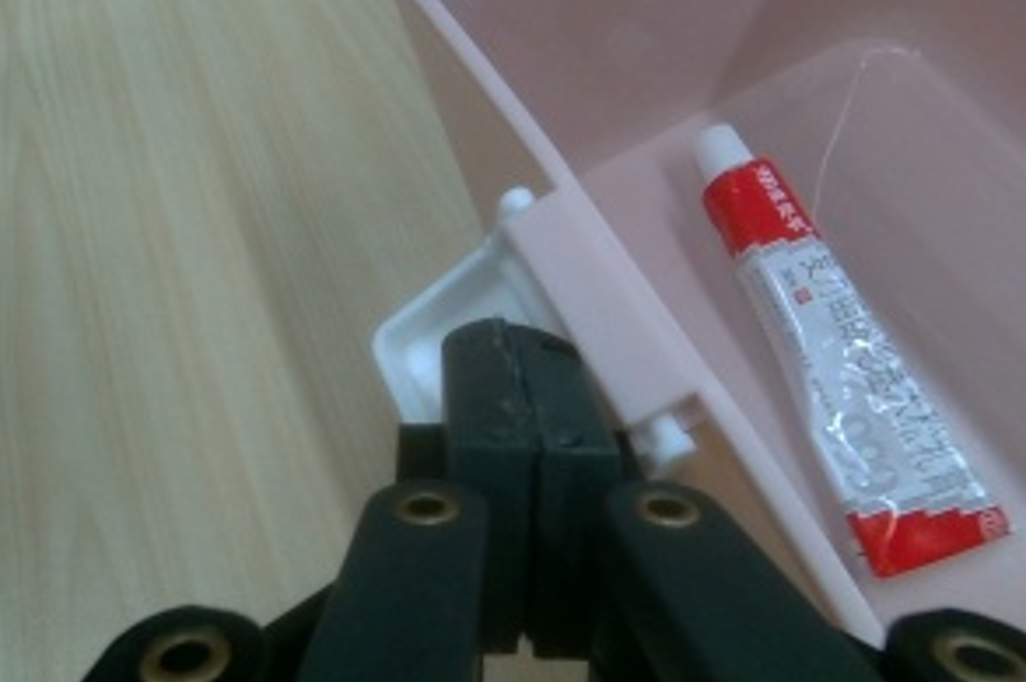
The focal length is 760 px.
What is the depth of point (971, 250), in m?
0.227
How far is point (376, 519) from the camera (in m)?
0.069
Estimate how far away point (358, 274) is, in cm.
23.7
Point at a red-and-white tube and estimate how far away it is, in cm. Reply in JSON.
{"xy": [842, 379], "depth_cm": 20.0}
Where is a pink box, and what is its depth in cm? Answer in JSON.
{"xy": [1024, 180], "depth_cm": 22.4}
